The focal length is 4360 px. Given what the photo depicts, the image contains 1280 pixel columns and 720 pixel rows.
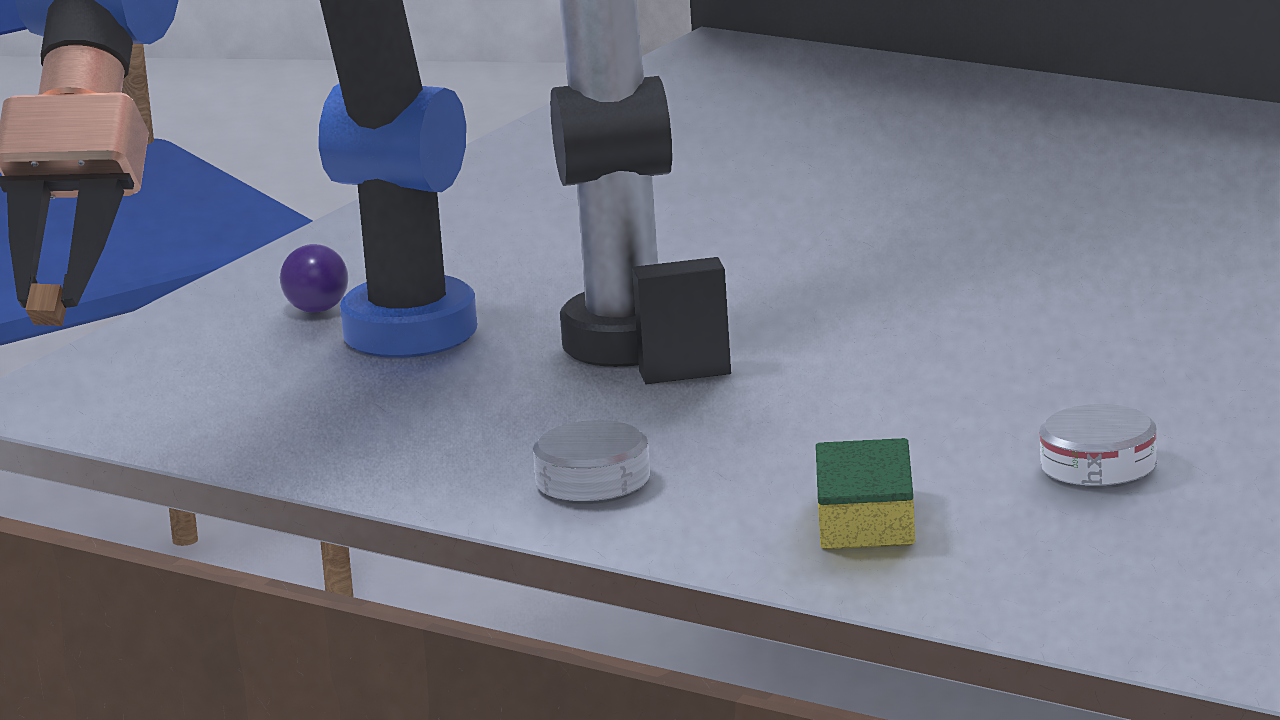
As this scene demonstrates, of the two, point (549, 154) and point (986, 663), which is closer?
point (986, 663)

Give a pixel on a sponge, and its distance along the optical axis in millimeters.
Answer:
[865, 494], 3073 millimeters

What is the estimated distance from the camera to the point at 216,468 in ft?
10.85

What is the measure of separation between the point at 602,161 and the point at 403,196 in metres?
0.18

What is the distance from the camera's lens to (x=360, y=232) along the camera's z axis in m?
3.79

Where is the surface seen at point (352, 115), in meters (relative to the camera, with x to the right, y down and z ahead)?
(-0.228, -0.194, 3.451)

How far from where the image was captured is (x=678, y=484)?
3218 millimetres

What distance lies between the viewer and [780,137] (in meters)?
3.96

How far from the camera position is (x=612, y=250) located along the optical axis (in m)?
3.43

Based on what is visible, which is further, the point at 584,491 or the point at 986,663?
the point at 584,491

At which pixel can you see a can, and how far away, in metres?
(591, 461), 3.181 metres

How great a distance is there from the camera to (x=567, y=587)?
3111mm

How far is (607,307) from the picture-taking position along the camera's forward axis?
3453 mm

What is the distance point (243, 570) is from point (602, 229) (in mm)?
1353

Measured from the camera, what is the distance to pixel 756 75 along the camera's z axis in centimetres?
413.9

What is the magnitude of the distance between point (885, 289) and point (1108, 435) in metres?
0.45

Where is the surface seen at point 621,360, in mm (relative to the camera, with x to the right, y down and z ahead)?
(-15, 0, 3443)

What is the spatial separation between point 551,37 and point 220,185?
1911mm

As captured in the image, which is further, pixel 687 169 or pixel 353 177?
pixel 687 169
